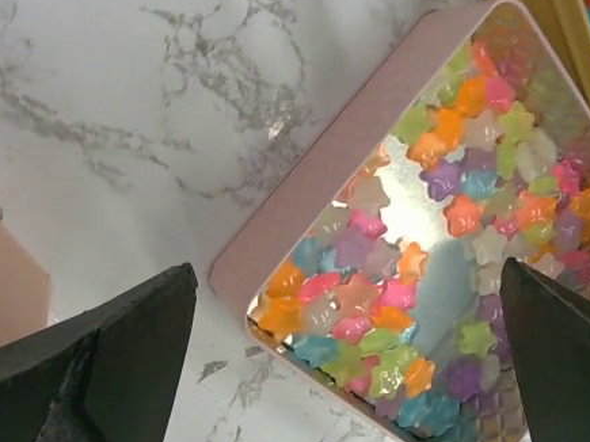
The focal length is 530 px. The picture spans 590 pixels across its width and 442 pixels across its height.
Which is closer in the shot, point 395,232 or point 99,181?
point 99,181

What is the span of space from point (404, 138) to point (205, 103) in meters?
0.092

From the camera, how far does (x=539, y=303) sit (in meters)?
0.114

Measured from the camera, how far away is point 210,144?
8.79 inches

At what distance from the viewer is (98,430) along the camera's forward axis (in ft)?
0.320

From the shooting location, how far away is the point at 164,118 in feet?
0.704

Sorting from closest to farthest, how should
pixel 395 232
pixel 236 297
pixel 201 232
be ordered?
pixel 236 297 < pixel 201 232 < pixel 395 232

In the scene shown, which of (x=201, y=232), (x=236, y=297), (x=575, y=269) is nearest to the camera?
(x=236, y=297)

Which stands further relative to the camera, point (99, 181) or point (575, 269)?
point (575, 269)

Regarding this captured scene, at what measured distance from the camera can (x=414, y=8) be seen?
9.55 inches

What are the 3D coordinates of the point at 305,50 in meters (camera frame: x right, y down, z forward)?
(0.005, -0.073, 0.229)

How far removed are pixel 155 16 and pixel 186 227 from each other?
83mm

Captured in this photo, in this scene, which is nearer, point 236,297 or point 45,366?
point 45,366

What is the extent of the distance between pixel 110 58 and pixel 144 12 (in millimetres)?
21

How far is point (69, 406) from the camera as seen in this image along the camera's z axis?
0.088m

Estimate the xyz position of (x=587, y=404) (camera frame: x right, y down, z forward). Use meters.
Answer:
(0.052, 0.033, 0.090)

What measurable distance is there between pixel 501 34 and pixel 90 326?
8.25 inches

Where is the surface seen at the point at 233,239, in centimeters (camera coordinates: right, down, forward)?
(-2.6, 0.8, 23.5)

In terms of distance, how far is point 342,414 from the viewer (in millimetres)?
277

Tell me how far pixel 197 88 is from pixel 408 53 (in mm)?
91

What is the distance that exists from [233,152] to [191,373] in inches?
3.91

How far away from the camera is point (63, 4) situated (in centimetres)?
19.4

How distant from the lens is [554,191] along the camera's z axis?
27.7 centimetres
